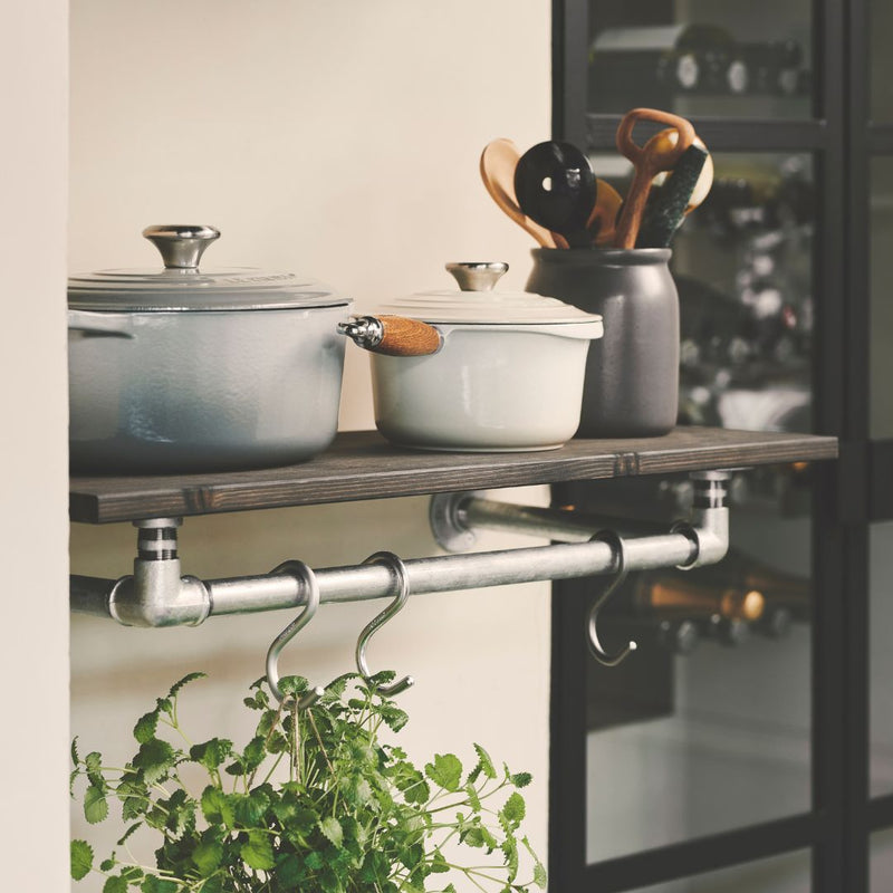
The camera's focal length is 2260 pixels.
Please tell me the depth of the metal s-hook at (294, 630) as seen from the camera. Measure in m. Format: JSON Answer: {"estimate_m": 1.64}
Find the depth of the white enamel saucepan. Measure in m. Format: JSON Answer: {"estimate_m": 1.73}
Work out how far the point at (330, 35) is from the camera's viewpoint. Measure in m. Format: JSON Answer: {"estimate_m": 1.92}
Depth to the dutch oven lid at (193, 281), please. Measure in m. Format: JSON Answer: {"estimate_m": 1.62}
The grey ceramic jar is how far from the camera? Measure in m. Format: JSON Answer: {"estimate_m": 1.88}
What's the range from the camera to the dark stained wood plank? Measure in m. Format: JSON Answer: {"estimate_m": 1.66}
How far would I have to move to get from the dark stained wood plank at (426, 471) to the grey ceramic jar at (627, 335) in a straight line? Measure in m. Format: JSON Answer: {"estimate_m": 0.29}
